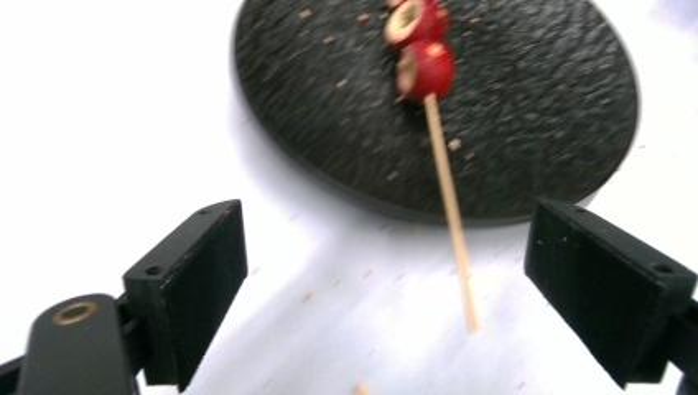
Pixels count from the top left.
Prompt: How much depth separates the point at [190, 236] from the point at [549, 336]?
Response: 0.068 m

Prompt: Could you estimate how far the point at [27, 158] is from the camera?
Response: 0.164 m

Prompt: Tell me the distance from the viewpoint to the point at [524, 165].
Response: 0.163 m

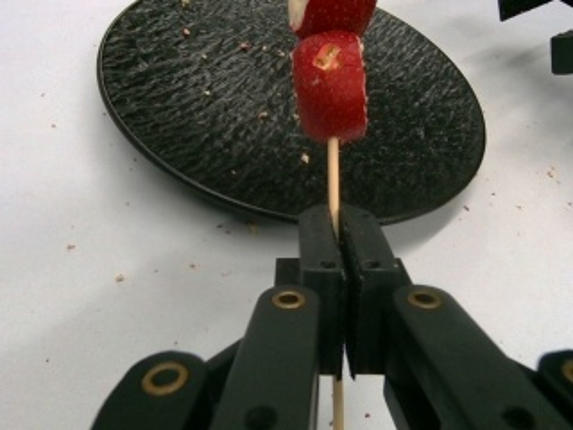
Prompt: Could you estimate how far the point at [56, 316] is from the camera?
Response: 0.136 m

Prompt: Tell me the distance from the viewpoint to the point at [359, 226].
Response: 0.094 m

